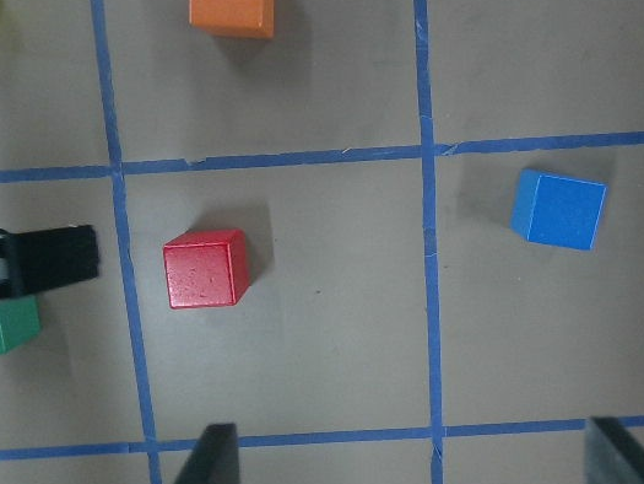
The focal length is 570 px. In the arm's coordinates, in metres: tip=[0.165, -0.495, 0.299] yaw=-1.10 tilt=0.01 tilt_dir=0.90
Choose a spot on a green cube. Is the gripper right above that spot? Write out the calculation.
Green cube: at (4, 324)
Going straight down, the gripper lands at: (382, 260)
Gap right in the picture: about -0.282 m
Gap up in the picture: about -0.037 m
Picture right, in the arm's axes = (cos(yaw), sin(yaw)) = (cos(-1.10), sin(-1.10)) = (0.454, -0.891)
Picture up, in the arm's axes = (-sin(yaw), cos(yaw)) = (0.891, 0.454)
Move = gap right * picture right + gap up * picture up = -0.282 * (0.454, -0.891) + (-0.037) * (0.891, 0.454) = (-0.161, 0.234) m
Target = tip + move = (0.165, -0.495) + (-0.161, 0.234) = (0.004, -0.261) m
Distance to move = sqrt((-0.161)^2 + 0.234^2) = 0.284 m
Lined up (within 0.02 m)? 0.284 >= 0.02, so no
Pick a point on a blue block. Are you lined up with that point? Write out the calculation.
Blue block: at (557, 209)
Going straight down, the gripper lands at: (382, 260)
Gap right in the picture: about 0.121 m
Gap up in the picture: about 0.042 m
Picture right, in the arm's axes = (cos(yaw), sin(yaw)) = (cos(-1.10), sin(-1.10)) = (0.454, -0.891)
Picture up, in the arm's axes = (-sin(yaw), cos(yaw)) = (0.891, 0.454)
Move = gap right * picture right + gap up * picture up = 0.121 * (0.454, -0.891) + 0.042 * (0.891, 0.454) = (0.092, -0.089) m
Target = tip + move = (0.165, -0.495) + (0.092, -0.089) = (0.257, -0.584) m
Distance to move = sqrt(0.092^2 + (-0.089)^2) = 0.128 m
Lined up (within 0.02 m)? 0.128 >= 0.02, so no
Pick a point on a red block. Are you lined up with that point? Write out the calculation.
Red block: at (206, 267)
Going straight down, the gripper lands at: (382, 260)
Gap right in the picture: about -0.127 m
Gap up in the picture: about 0.005 m
Picture right, in the arm's axes = (cos(yaw), sin(yaw)) = (cos(-1.10), sin(-1.10)) = (0.454, -0.891)
Picture up, in the arm's axes = (-sin(yaw), cos(yaw)) = (0.891, 0.454)
Move = gap right * picture right + gap up * picture up = -0.127 * (0.454, -0.891) + 0.005 * (0.891, 0.454) = (-0.053, 0.115) m
Target = tip + move = (0.165, -0.495) + (-0.053, 0.115) = (0.112, -0.380) m
Distance to move = sqrt((-0.053)^2 + 0.115^2) = 0.127 m
Lined up (within 0.02 m)? 0.127 >= 0.02, so no
